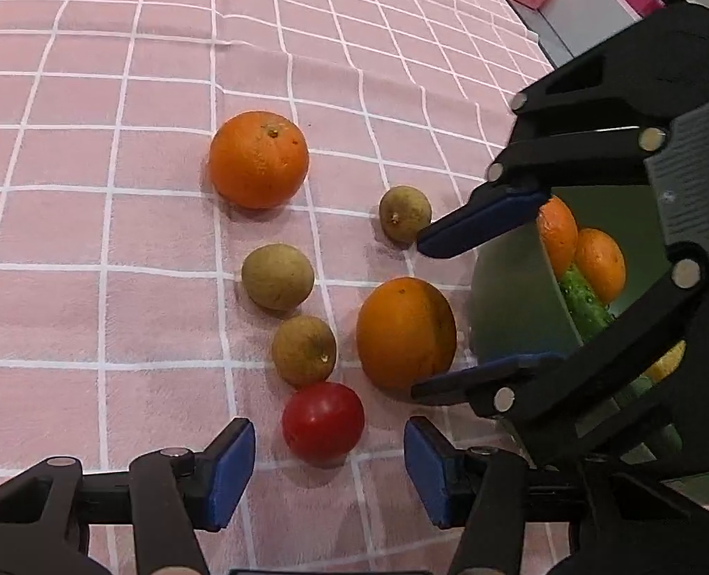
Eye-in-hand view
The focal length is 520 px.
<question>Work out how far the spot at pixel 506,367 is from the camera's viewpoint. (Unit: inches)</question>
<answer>Estimated at 5.6 in.</answer>
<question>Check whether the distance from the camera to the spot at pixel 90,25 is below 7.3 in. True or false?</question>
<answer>false</answer>
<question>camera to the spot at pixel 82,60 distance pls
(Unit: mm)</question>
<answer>225 mm, roughly.</answer>
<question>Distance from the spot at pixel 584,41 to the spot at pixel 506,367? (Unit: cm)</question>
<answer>That's roughly 193.5 cm.</answer>
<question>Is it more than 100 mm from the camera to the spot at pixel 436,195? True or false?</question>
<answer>true</answer>
